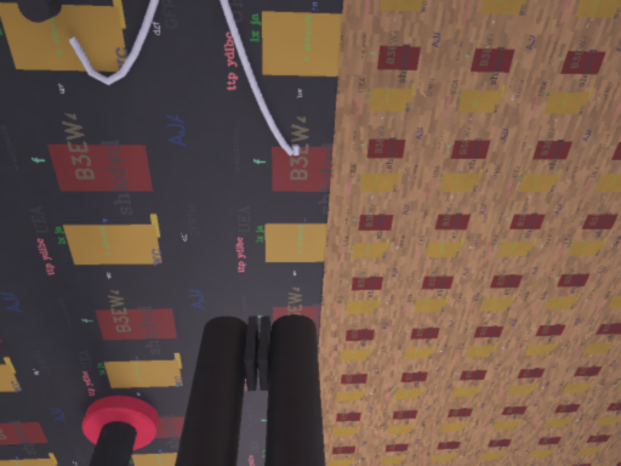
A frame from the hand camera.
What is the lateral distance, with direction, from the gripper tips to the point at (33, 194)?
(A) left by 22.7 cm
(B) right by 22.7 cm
A

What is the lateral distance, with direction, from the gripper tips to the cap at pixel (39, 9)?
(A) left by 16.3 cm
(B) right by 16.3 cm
A

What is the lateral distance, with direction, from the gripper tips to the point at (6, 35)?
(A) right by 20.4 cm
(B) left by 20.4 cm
B

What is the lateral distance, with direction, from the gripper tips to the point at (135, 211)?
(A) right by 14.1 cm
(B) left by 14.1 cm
B

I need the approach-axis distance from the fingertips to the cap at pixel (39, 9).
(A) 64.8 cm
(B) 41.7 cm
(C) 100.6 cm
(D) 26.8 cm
D

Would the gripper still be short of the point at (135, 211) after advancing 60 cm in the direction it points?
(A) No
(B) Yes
A

